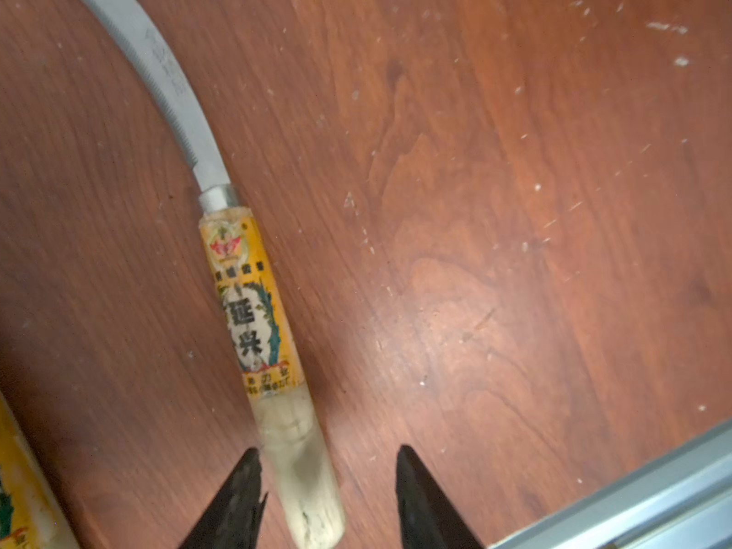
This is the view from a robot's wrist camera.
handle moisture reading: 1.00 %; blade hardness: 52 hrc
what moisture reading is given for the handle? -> the handle's moisture reading is 1.00 %.
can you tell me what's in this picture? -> a sickle with a curved metal blade and a yellow-labelled wooden handle lies on a scuffed reddish-brown wood surface, with black gripper fingers at the bottom and part of another yellow-labelled object at the left edge.
Find the distance between pixel (461, 129) and the camera. Measure in mm. No need to be exact. -> About 140 mm.
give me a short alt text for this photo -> a curved-blade sickle with a yellow label on its handle, lying on a worn brown wooden surface.
So is the sickle seen at (252, 309) further from the camera than 240 mm, would you say? -> Nope.
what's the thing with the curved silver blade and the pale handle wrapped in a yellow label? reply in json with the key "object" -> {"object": "sickle"}
Can you tell me whether pixel (237, 88) or pixel (535, 509) is closer to the camera? -> Pixel (237, 88).
